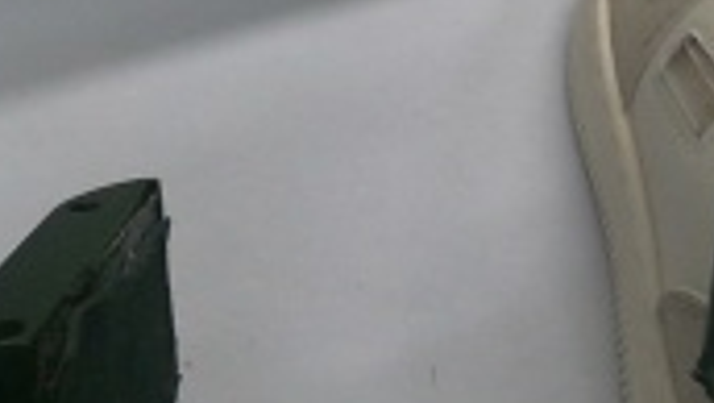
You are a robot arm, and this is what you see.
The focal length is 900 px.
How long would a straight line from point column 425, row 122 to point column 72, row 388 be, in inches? approximately 4.9 inches
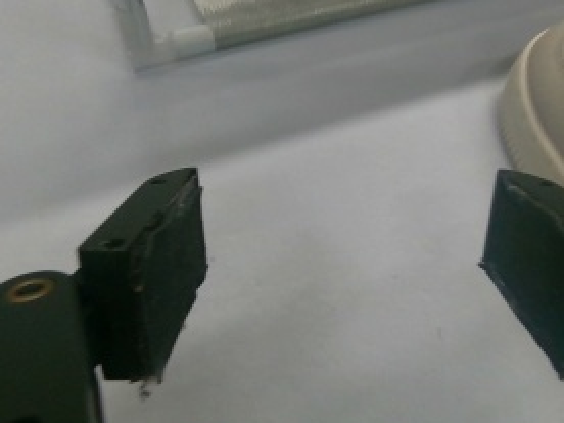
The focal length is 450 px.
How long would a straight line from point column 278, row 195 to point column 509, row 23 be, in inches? approximately 6.0 inches
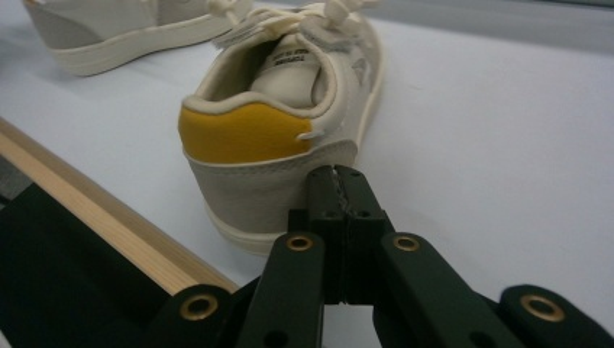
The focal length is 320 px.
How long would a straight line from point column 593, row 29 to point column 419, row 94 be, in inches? approximately 4.9 inches
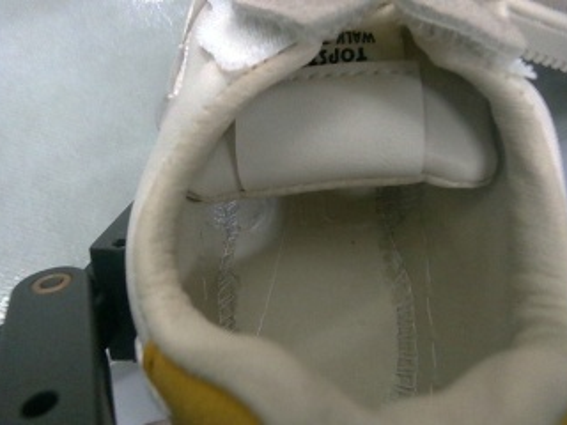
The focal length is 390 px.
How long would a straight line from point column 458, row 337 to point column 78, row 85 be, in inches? approximately 5.4 inches
